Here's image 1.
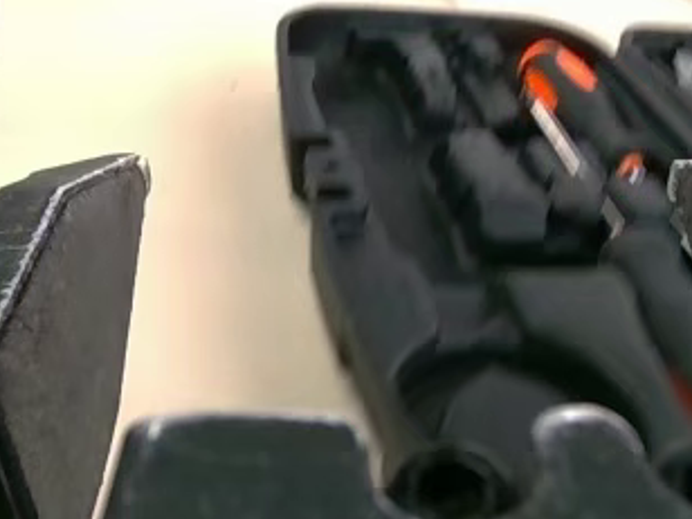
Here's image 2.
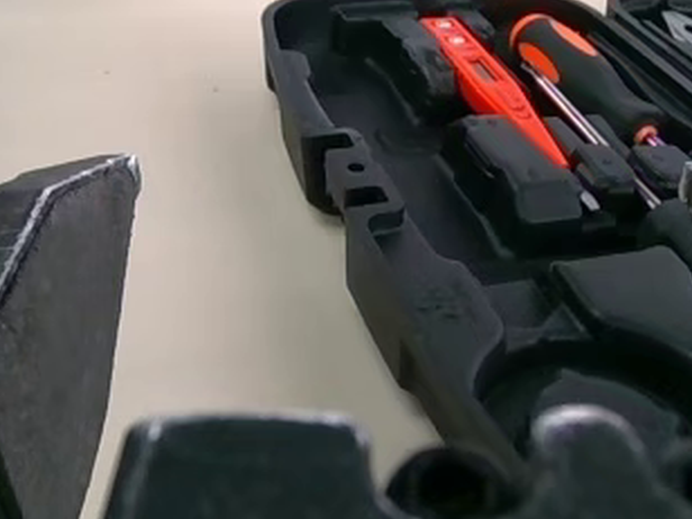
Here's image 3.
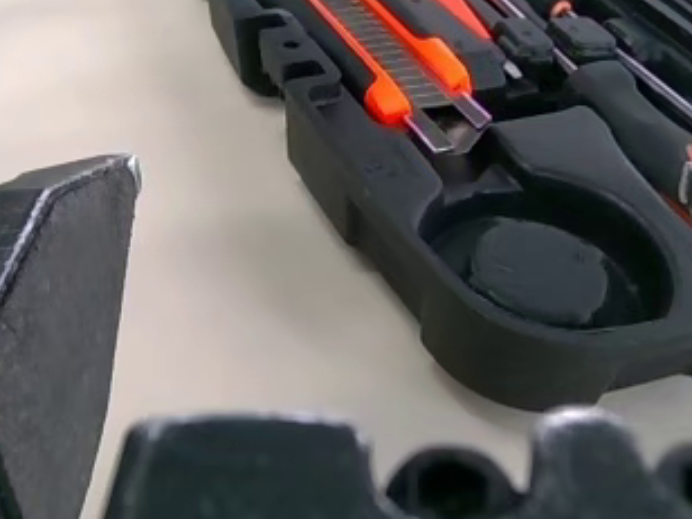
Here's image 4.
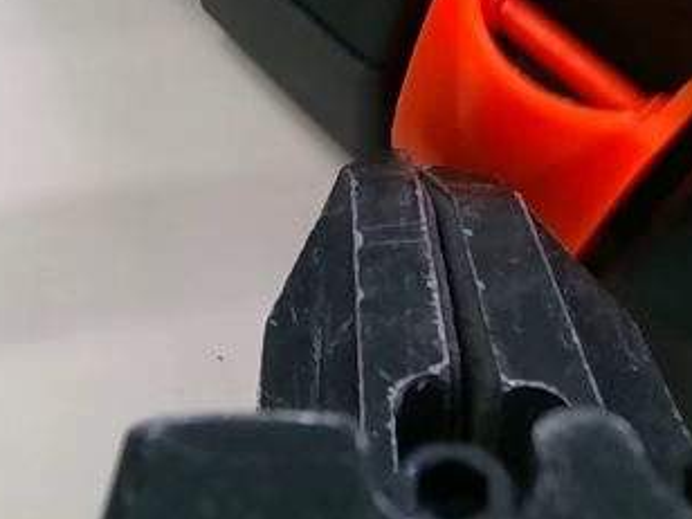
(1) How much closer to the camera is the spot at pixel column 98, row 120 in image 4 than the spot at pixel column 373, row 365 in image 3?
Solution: 0.066 meters
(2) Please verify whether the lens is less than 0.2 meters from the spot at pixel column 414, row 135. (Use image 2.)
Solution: no
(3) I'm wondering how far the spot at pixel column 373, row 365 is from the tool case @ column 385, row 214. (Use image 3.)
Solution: 0.034 meters
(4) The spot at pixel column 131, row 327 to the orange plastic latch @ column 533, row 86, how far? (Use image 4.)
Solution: 0.061 meters
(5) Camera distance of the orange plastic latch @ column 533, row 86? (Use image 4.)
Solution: 0.085 meters
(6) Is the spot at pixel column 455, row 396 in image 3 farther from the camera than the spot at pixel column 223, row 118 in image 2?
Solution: no
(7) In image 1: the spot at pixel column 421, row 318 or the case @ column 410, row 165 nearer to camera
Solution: the spot at pixel column 421, row 318
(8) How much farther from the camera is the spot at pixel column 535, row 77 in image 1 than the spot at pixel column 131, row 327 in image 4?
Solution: 0.218 meters
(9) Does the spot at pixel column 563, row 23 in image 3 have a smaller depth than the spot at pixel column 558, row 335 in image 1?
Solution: no
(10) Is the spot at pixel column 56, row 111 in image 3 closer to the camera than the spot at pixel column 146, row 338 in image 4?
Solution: no
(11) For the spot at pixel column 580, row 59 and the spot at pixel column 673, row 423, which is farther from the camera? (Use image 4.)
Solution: the spot at pixel column 580, row 59
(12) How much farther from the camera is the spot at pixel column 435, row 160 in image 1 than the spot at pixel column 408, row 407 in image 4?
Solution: 0.230 meters
